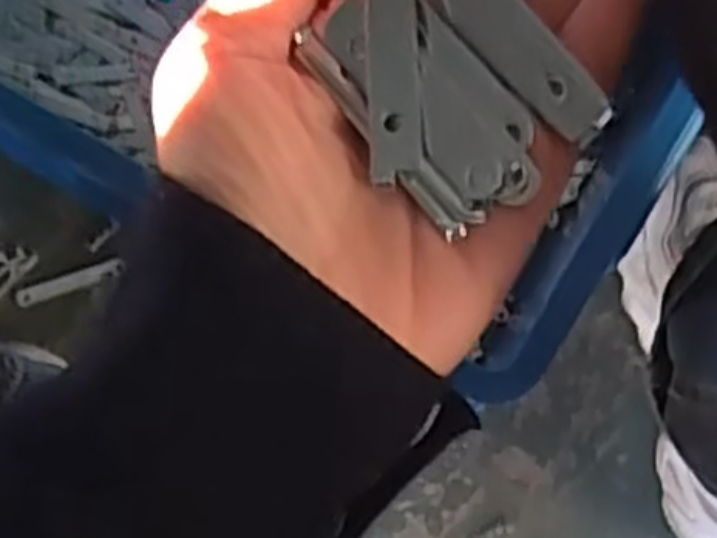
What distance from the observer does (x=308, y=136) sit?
0.711 ft

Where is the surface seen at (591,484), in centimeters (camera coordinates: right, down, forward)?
(14.7, 13.6, 69.1)

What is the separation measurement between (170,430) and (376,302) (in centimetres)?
4.7

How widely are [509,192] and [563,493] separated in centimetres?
50.5

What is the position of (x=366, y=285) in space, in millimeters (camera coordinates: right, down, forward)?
(2, 3, 209)

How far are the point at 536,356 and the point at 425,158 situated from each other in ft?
0.895

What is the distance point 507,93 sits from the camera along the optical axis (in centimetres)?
22.3

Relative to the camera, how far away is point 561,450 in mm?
694

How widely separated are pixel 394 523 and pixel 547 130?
19.74 inches

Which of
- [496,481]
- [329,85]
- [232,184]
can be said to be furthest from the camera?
[496,481]

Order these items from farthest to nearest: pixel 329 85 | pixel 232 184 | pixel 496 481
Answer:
pixel 496 481
pixel 329 85
pixel 232 184

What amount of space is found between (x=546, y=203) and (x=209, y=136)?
0.218 ft

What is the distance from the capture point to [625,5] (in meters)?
0.220

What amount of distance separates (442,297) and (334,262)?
0.072ft

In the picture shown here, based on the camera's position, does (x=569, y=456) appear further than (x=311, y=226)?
Yes

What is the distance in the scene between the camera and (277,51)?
8.85 inches

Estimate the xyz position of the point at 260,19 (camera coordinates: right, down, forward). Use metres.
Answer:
(-0.019, -0.048, 0.222)

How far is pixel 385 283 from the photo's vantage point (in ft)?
0.689

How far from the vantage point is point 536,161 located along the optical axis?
8.65 inches

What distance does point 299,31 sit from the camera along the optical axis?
23.0cm

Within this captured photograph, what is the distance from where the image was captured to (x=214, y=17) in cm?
22.1

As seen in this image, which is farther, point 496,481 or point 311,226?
point 496,481

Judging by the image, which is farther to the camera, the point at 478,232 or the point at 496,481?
the point at 496,481
